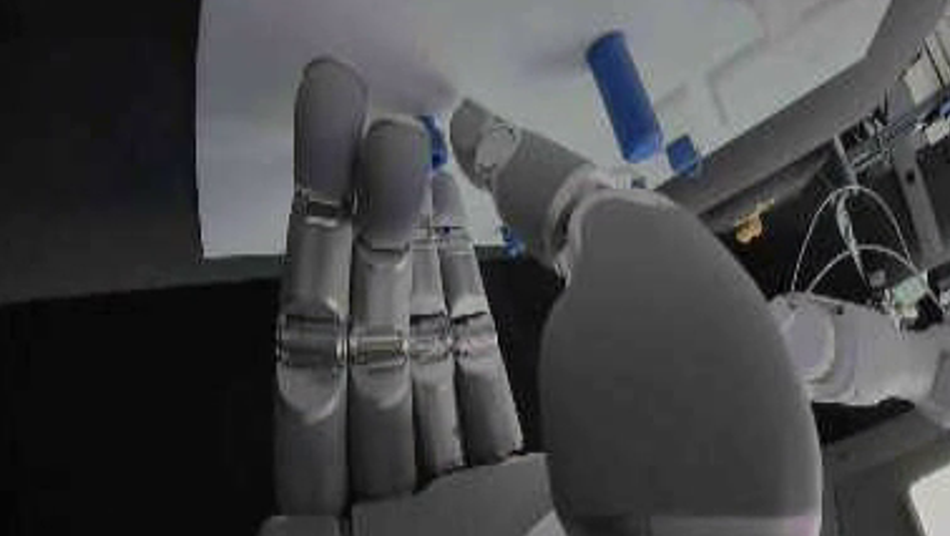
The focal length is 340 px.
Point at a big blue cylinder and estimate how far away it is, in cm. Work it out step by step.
Location: (639, 137)
Edge pixels: (602, 35), (647, 158)
Span in pixels = sqrt((647 - 602)**2 + (158 - 35)**2) = 131 px
Actual span ~ 4.0 cm
Distance = focal length * actual span / span in pixels = 340 * 4.0 / 131 = 10.4 cm
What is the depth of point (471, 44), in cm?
10.1
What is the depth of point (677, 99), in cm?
18.9
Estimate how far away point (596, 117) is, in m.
0.172
